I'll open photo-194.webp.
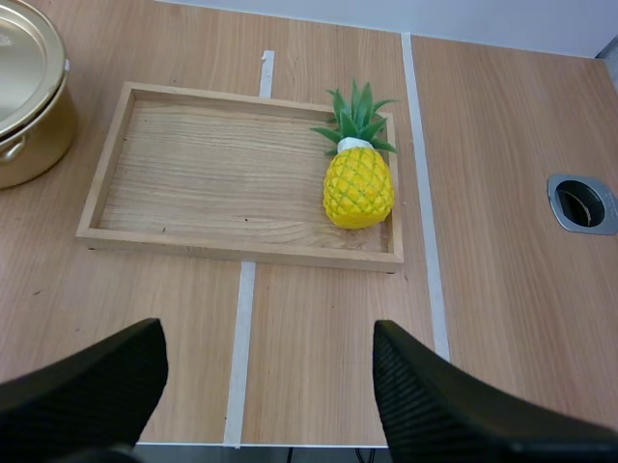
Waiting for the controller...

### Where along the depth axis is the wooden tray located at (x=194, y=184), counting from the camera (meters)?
0.331 m

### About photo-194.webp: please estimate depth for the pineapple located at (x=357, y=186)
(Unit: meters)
0.286 m

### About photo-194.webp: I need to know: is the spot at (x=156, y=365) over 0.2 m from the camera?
no

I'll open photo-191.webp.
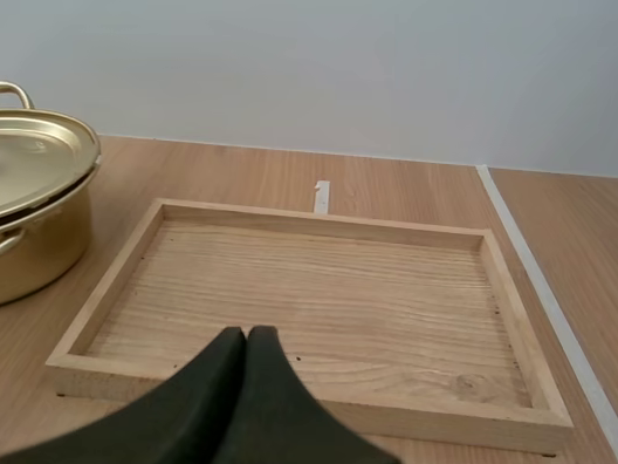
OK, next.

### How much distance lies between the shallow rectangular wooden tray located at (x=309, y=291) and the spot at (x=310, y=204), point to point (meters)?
0.118 m

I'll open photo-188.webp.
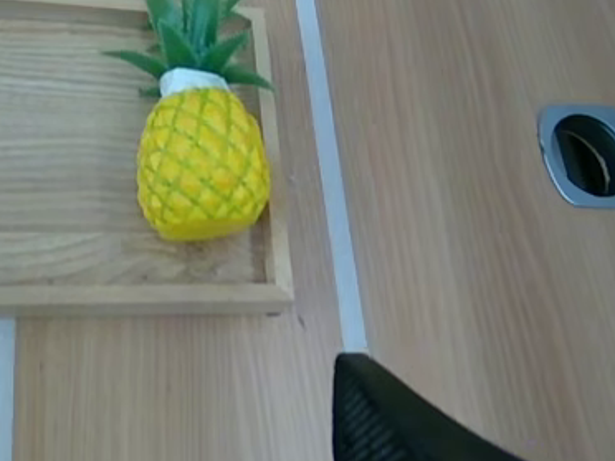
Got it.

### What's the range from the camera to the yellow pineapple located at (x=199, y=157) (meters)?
0.252 m

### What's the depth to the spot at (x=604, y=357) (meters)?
0.364 m

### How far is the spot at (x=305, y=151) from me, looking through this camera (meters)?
0.345 m

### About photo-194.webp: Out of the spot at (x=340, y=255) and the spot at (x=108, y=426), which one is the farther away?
the spot at (x=340, y=255)

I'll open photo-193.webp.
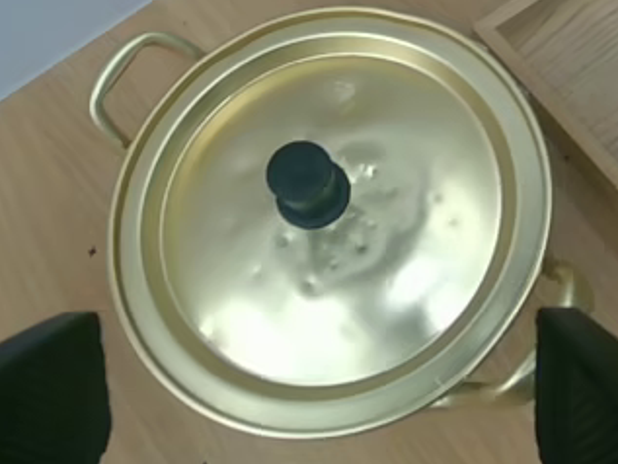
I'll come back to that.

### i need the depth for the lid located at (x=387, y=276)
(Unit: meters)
0.268 m

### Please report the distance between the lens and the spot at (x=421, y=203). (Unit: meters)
0.273 m

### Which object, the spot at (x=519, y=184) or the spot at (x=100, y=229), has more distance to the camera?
the spot at (x=100, y=229)

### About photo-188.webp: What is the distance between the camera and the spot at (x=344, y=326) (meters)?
0.321 m

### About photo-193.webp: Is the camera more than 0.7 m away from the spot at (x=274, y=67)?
no

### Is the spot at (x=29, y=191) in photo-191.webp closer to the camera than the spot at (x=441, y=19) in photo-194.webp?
yes

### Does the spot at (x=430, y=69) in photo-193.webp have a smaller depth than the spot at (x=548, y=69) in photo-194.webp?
yes

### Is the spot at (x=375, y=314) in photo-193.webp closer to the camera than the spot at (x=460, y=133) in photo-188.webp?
yes

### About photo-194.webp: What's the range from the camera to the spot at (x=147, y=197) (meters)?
0.321 m

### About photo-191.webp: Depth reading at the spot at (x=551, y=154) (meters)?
0.466 m

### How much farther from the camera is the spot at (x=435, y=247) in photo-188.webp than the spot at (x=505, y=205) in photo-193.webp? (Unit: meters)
0.087 m

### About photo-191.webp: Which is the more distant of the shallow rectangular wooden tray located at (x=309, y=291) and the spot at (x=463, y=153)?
the spot at (x=463, y=153)

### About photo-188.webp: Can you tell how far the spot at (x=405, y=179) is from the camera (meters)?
0.360 m

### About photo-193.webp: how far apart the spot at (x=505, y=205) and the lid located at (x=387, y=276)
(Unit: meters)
0.049 m

